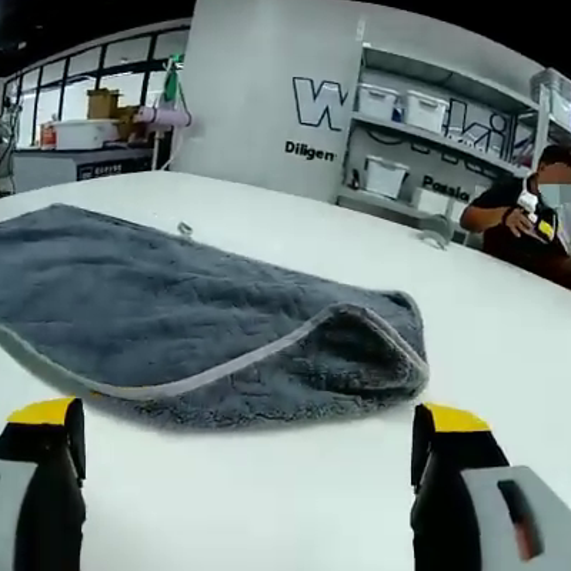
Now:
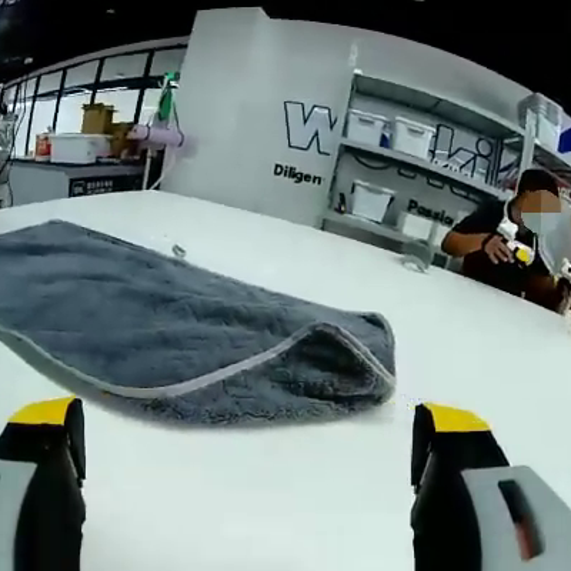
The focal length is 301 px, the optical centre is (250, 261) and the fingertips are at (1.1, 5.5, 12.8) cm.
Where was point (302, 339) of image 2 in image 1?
[323, 323]
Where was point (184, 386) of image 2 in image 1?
[187, 383]
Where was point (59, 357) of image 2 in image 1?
[44, 352]
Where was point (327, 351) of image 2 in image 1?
[352, 337]
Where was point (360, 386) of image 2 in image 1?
[391, 378]
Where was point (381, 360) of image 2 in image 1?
[413, 346]
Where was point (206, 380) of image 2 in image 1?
[212, 375]
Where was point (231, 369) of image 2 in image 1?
[243, 360]
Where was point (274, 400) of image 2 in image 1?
[292, 397]
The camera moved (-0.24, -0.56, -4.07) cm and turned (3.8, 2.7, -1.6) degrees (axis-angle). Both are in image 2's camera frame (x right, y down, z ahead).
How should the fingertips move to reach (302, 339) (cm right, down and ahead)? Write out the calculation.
In image 1: (323, 323)
Lens distortion: small
Corrected for the turn = (323, 323) rotated by (-3.8, -2.7, 1.6) degrees = (307, 345)
Shift in y = 345 - 339 = 6 px, too small to triangulate
Estimated depth ≈ 27.6 cm
Right of the camera ≈ 5.0 cm
Down from the camera ≈ 7.4 cm
Offset = (right, down, depth) - fingertips = (5.0, 7.4, 27.6) - (1.1, 5.5, 12.8) = (3.9, 1.9, 14.8) cm
If I closed now, would that point be between the fingertips? no
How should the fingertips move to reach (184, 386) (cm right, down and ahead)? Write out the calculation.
In image 1: (187, 383)
Lens distortion: small
Corrected for the turn = (187, 383) rotated by (-3.8, -2.7, 1.6) degrees = (166, 406)
Shift in y = 406 - 386 = 20 px
Pixels from centre = 406 - 261 = 145 px
Depth = (focal length · move down - pixels from centre · move ahead) / shift = (301 · (-0.56) - 145 · (-4.07)) / 20 = (-168.56 - (-590.15)) / 20 = 421.59 / 20 = 21.1 cm
Right of the camera ≈ -5.0 cm
Down from the camera ≈ 9.4 cm
Offset = (right, down, depth) - fingertips = (-5.0, 9.4, 21.1) - (1.1, 5.5, 12.8) = (-6.1, 3.9, 8.3) cm
If I closed now, would that point be between the fingertips? no
